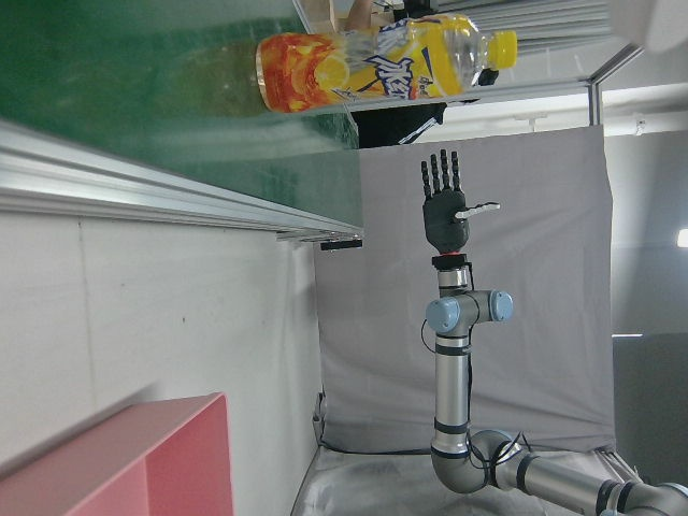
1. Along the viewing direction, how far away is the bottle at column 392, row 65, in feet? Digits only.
1.4
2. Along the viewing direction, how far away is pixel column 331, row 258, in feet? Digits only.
5.4
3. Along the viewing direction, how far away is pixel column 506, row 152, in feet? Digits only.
5.1
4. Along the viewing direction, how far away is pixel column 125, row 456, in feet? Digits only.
1.3
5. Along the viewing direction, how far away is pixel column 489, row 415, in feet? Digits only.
5.2
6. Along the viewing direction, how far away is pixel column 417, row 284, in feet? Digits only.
5.3
